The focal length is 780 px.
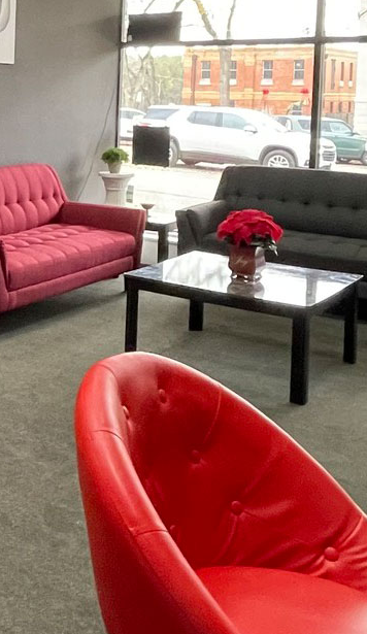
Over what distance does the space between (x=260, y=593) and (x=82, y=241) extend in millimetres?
3791

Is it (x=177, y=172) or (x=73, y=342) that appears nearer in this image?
(x=73, y=342)

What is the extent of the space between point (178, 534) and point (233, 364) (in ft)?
8.71

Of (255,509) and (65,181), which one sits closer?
(255,509)

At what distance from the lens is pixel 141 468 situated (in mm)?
1378

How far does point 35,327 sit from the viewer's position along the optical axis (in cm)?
471

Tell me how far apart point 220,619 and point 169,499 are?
411 mm

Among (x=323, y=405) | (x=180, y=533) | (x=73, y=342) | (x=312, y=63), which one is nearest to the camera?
(x=180, y=533)

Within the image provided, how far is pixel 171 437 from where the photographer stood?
1462 millimetres

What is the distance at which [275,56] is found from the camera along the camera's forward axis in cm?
566

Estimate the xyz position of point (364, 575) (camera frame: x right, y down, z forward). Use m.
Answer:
(0.33, 0.46, 1.48)

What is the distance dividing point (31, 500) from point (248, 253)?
65.5 inches

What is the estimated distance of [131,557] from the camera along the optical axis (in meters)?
1.08

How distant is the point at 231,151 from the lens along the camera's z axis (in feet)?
20.3

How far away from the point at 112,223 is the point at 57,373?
1721 mm

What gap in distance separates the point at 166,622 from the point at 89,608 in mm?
1239

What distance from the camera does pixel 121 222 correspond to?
536cm

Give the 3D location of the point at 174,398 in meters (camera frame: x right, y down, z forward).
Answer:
(-0.01, 0.14, 1.48)

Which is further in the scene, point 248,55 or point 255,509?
point 248,55

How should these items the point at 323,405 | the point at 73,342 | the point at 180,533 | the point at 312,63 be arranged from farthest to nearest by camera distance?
the point at 312,63 → the point at 73,342 → the point at 323,405 → the point at 180,533

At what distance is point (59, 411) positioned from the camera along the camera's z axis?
3.48 metres

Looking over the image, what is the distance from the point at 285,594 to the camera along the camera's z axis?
141 cm

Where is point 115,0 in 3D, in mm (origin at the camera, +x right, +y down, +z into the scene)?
(-569, -2625, 6241)
